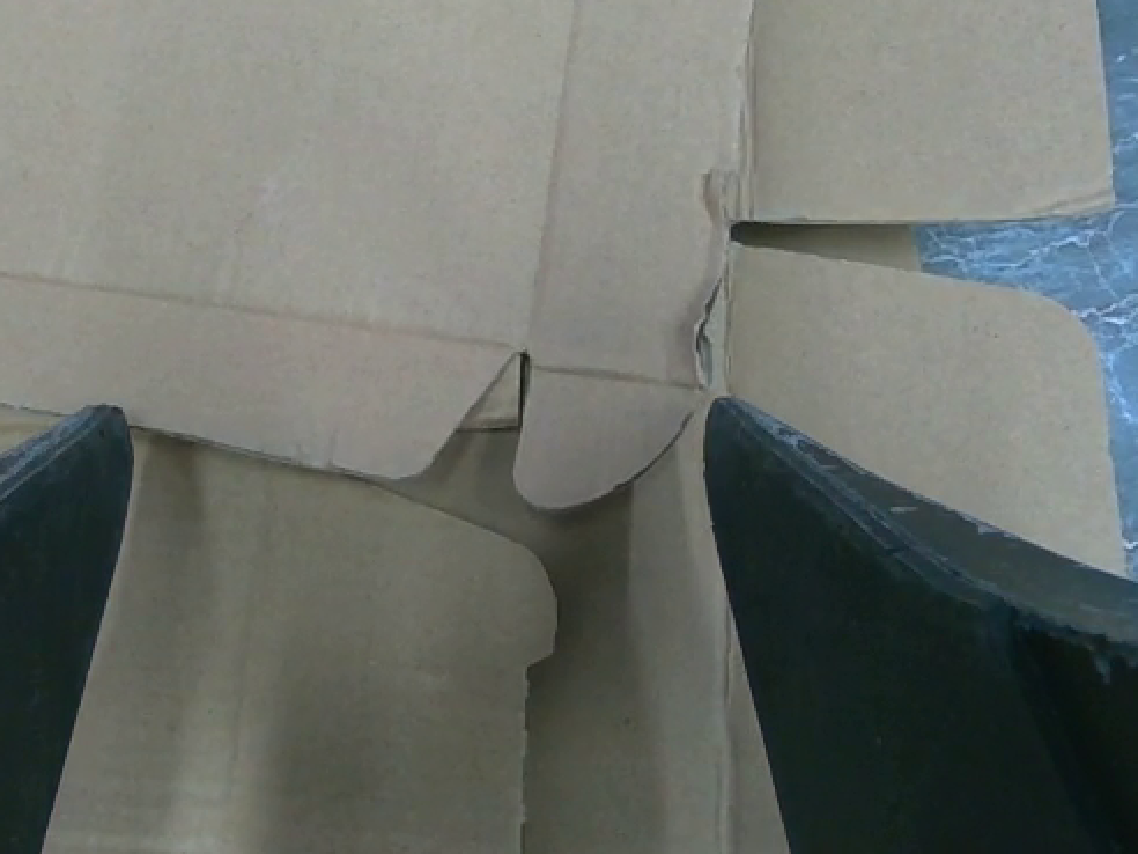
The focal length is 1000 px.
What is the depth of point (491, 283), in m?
0.16
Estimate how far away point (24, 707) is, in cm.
10.9
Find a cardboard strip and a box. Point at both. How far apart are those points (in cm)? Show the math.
Cardboard strip: pixel (299, 392), depth: about 16.2 cm
Box: pixel (218, 86), depth: about 17.6 cm
Difference in the image plane: about 5.5 cm
Depth difference = 17.6 - 16.2 = 1.4 cm
Straight-line distance = sqrt(difference in the image plane^2 + depth difference^2) = sqrt(5.5^2 + 1.4^2) = 5.7 cm
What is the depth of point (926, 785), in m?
0.09
